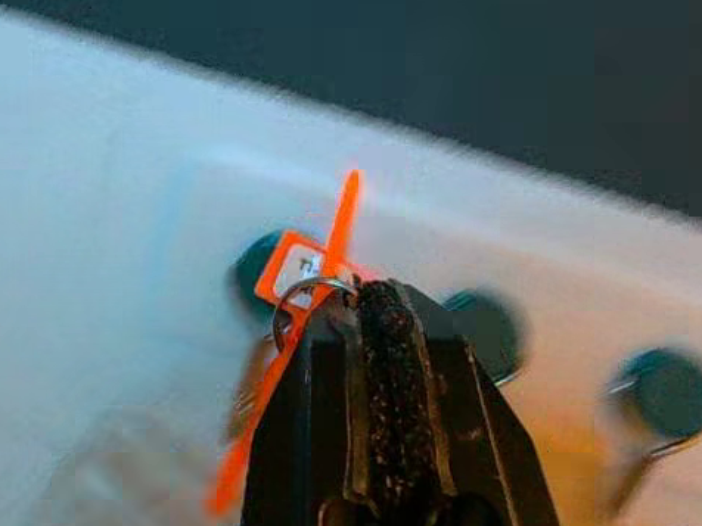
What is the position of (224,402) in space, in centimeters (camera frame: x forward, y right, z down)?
(13.7, -2.9, 3.2)

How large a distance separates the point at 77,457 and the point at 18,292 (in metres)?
0.040

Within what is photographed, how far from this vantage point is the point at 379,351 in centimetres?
8.4

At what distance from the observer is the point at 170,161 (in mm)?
138

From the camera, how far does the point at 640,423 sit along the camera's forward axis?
0.144m

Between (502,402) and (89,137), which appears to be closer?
(502,402)

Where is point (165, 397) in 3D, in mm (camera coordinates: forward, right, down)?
(135, -42, 31)

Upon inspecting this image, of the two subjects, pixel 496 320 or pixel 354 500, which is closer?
pixel 354 500

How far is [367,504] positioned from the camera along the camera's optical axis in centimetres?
6.9

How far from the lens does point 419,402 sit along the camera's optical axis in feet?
0.249

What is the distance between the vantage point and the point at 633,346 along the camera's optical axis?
145mm

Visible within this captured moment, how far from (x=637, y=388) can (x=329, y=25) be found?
0.113 metres

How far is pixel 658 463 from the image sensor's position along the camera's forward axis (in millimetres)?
143

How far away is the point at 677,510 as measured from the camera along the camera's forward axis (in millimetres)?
143

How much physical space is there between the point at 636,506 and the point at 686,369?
3.3 cm
